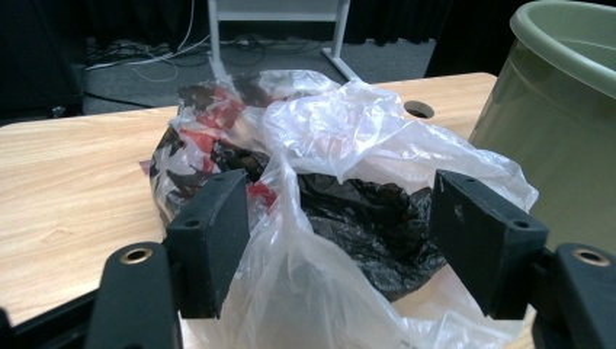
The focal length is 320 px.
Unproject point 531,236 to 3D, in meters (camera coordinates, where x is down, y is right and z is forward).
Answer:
(0.013, 0.047, 0.066)

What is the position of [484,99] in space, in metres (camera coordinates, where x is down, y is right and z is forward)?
(-0.133, 0.312, 0.554)

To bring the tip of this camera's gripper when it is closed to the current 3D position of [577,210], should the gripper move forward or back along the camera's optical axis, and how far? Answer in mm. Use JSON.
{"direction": "forward", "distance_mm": 110}

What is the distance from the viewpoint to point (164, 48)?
176.3cm

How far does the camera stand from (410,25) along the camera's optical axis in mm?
2336

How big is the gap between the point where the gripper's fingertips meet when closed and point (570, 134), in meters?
0.193

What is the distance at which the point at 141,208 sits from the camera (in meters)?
0.302

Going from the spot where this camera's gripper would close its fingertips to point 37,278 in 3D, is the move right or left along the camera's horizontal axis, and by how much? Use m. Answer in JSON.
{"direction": "left", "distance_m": 0.221}

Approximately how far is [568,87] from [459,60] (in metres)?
1.406

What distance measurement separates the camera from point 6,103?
114.9 cm

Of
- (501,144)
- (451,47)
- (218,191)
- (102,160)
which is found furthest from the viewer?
(451,47)

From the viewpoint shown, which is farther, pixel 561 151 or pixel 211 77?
pixel 211 77

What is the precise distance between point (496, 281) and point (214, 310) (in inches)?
2.53

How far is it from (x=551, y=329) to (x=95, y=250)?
1.013 feet

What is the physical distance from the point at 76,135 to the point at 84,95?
1.327 m

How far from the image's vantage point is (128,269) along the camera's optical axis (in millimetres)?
60

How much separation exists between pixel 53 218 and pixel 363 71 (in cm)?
189.2

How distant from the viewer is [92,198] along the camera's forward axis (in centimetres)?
30.2

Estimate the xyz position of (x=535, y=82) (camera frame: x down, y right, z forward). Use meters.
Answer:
(-0.065, 0.160, 0.221)

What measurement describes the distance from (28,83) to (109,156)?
1167 mm

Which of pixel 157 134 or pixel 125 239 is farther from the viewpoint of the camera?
pixel 157 134

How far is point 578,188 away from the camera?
0.216 metres

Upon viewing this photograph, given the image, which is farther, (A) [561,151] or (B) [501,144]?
(B) [501,144]

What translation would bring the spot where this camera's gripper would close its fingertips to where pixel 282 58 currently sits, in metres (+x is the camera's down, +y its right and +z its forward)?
(-0.715, -0.166, 1.808)

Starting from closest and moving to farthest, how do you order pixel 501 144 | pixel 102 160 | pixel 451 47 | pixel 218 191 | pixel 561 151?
pixel 218 191
pixel 561 151
pixel 501 144
pixel 102 160
pixel 451 47

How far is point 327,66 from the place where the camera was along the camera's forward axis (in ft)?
6.342

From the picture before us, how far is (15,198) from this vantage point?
0.953 ft
